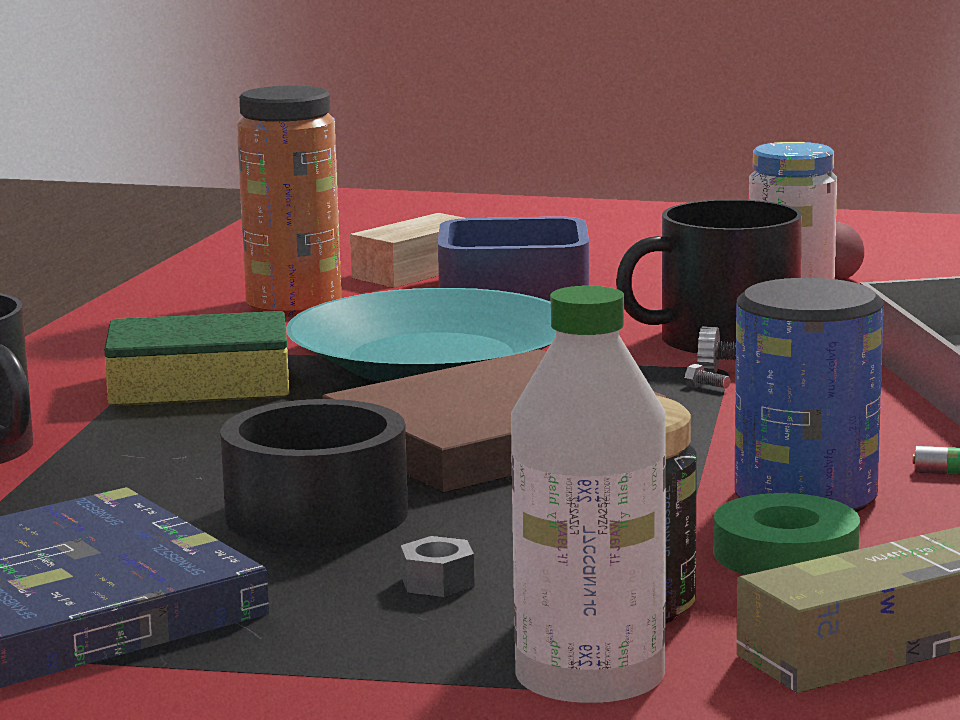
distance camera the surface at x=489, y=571 approximately 42.1 inches
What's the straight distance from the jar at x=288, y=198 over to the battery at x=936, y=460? approximately 20.4 inches
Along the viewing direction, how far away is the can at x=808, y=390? approximately 43.6 inches
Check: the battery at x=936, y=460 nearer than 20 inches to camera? nope
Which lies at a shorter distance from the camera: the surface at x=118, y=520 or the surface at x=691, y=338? the surface at x=118, y=520
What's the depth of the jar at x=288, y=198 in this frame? approximately 59.3 inches
